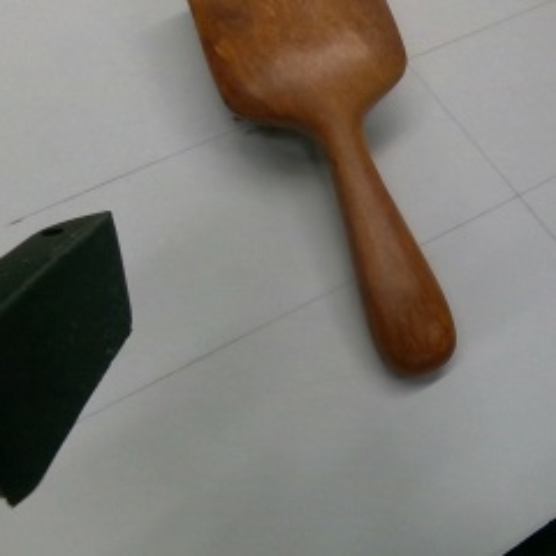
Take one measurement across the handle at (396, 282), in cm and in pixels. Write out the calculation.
Real span: about 10.2 cm
Edge pixels: (342, 118), (427, 373)
Span in the image = sqrt((427 - 342)^2 + (373 - 118)^2) = 269 px
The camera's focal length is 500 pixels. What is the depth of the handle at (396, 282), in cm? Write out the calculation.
Depth = focal length * real span / span in the image = 500 * 10.2 / 269 = 19.0 cm
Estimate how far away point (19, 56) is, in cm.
25.1
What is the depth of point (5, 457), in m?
0.06
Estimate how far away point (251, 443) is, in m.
0.17
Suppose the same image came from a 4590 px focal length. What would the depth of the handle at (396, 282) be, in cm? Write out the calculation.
Depth = focal length * real span / span in the image = 4590 * 10.2 / 269 = 174.0 cm
